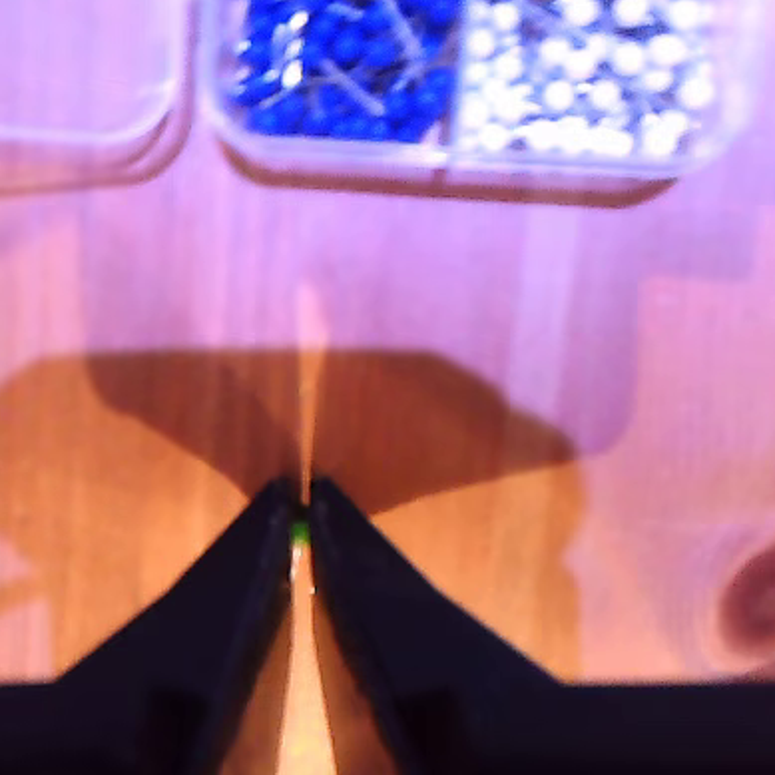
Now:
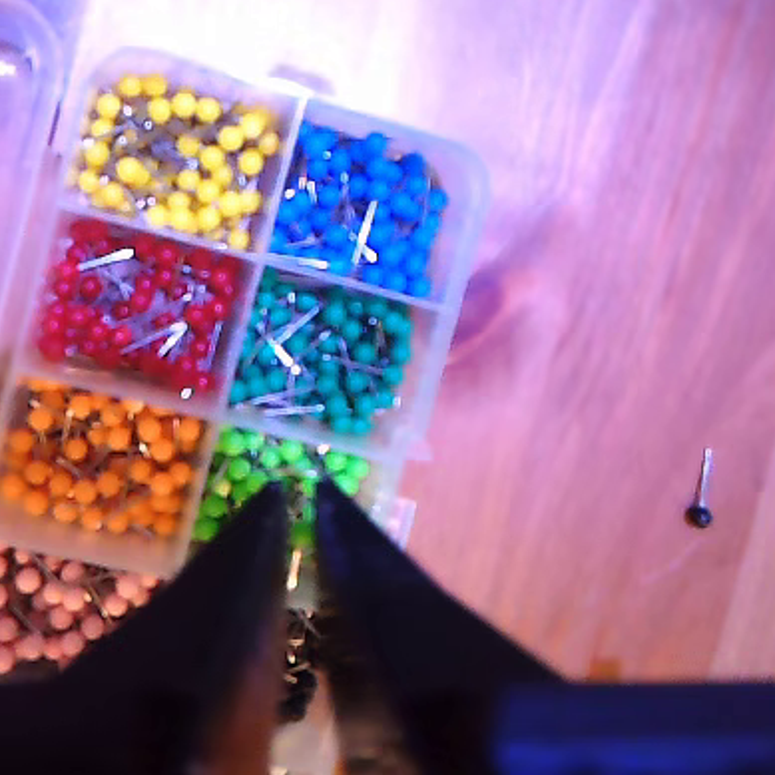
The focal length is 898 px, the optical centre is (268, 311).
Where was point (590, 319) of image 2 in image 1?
out of view
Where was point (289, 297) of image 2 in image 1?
out of view
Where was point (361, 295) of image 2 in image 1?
out of view
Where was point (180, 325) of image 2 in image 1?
out of view
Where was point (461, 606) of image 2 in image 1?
on the gripper
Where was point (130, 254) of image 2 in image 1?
out of view
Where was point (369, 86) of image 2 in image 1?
out of view
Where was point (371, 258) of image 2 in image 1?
out of view
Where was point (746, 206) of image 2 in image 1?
out of view
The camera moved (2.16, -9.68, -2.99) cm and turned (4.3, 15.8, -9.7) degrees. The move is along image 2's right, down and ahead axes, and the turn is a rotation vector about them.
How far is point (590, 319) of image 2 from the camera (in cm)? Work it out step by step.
Same point in image 1: out of view, so can't triangulate
Depth ≈ 16.1 cm
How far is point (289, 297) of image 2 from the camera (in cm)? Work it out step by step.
Same point in image 1: out of view, so can't triangulate
Depth ≈ 14.8 cm
